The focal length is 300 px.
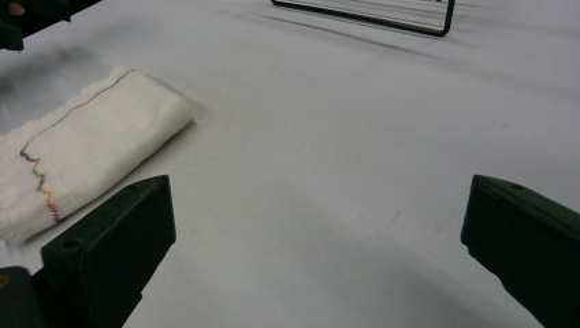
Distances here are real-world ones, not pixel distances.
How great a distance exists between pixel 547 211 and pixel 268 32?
28.5 centimetres

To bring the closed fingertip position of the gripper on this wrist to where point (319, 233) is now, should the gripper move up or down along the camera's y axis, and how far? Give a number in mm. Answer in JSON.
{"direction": "down", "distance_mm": 26}

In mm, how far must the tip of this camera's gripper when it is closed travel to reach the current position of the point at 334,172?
61

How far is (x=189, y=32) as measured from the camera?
0.343 m

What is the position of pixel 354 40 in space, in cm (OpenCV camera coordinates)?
(5.7, -10.7, 25.4)

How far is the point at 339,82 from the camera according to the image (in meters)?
0.222

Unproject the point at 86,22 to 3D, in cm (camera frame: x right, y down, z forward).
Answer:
(-31.2, -22.0, 45.5)

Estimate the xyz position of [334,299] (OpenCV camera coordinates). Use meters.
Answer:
(0.020, 0.058, 0.127)

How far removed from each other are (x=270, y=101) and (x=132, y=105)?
0.110 meters

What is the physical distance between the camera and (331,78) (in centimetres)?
22.7

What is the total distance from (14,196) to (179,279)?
0.134 metres

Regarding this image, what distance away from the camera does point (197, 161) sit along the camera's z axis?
0.661 feet

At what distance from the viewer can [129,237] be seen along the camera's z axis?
0.227ft

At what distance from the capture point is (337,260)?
0.454 ft

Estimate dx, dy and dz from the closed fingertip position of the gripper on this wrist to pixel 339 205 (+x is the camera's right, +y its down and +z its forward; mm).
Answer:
(18, 13, 44)

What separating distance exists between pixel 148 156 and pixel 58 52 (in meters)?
0.317

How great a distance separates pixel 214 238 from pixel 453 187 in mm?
127

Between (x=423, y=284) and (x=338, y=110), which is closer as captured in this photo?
(x=423, y=284)

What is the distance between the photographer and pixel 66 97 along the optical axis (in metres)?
0.308

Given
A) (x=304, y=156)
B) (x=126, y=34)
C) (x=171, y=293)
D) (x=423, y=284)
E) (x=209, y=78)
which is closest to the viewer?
(x=423, y=284)

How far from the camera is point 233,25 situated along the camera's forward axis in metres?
0.329

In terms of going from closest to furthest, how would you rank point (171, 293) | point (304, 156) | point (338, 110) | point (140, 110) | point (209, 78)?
point (171, 293) < point (304, 156) < point (338, 110) < point (140, 110) < point (209, 78)

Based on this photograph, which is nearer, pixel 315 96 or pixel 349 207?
pixel 349 207

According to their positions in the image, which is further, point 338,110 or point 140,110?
point 140,110

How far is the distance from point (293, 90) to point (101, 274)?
0.624 feet

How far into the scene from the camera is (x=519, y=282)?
72 mm

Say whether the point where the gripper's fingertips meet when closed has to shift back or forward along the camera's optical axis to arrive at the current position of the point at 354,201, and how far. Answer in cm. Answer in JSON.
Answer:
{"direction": "forward", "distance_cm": 4.4}
